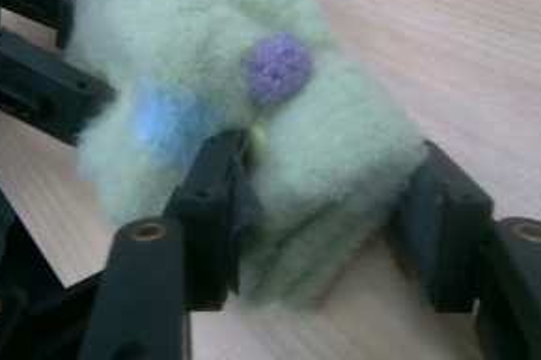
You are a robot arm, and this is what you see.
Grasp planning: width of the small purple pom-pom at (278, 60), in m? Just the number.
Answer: 0.015
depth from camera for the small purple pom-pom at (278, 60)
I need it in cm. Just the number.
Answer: 9.0
